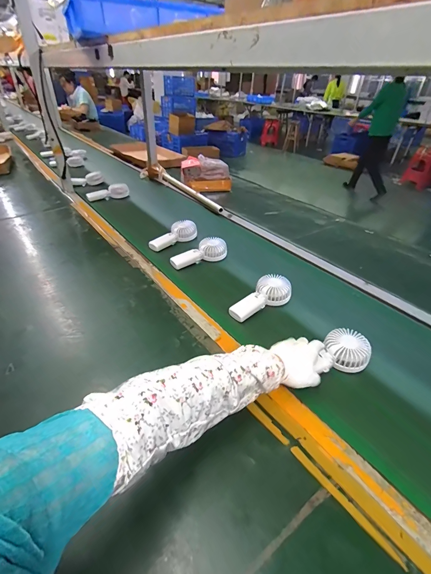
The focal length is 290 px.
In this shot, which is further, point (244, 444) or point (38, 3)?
point (38, 3)

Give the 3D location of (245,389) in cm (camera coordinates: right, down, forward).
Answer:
(4.3, 14.7, 41.8)

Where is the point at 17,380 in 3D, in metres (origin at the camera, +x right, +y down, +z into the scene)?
(-0.358, 0.169, 0.528)

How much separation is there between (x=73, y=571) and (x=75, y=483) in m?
0.207

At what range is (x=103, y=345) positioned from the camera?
0.594 meters

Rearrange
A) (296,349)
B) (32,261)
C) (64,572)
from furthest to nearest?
(32,261) > (296,349) > (64,572)

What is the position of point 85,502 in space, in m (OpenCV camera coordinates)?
(-0.104, 0.174, 0.234)

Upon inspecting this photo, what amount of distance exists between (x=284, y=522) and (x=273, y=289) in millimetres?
460

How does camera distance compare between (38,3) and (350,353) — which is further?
(38,3)

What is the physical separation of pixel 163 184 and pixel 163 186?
1.00 inches

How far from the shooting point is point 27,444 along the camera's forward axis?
215 mm

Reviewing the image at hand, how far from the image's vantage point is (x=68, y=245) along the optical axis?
93.2cm

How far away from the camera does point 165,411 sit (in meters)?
0.329

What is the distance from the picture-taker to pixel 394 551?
35.0 centimetres

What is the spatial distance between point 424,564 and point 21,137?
9.735ft

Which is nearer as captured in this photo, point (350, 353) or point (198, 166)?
point (350, 353)

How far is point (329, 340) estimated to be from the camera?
0.588m

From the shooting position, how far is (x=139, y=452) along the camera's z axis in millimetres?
280

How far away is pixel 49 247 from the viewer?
0.908 m

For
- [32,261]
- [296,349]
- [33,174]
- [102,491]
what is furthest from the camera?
[33,174]

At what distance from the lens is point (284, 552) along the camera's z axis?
0.346 meters

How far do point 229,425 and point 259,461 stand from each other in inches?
2.65

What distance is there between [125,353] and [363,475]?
449 millimetres
